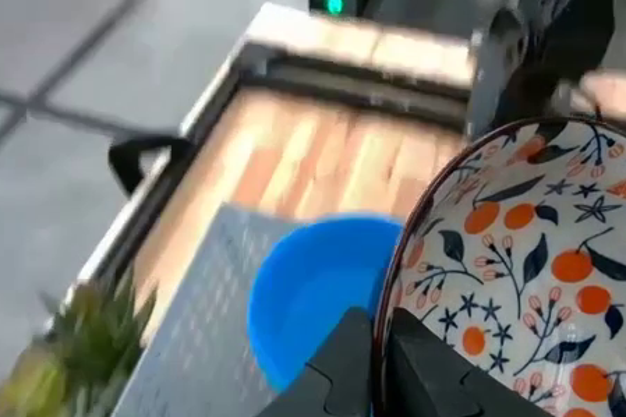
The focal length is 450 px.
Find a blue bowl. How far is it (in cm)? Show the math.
Position in the image: (321, 272)
Endpoints: (249, 341), (393, 222)
Size in the image = sqrt((393 - 249)^2 + (341 - 222)^2) = 187 px
Real size ≈ 10.9 cm
Depth = focal length * real size / size in the image = 450 * 10.9 / 187 = 26.2 cm
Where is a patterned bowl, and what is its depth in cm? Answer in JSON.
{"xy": [559, 272], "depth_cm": 15.2}
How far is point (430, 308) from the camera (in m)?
0.140
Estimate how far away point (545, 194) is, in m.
0.145
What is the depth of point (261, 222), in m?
0.337
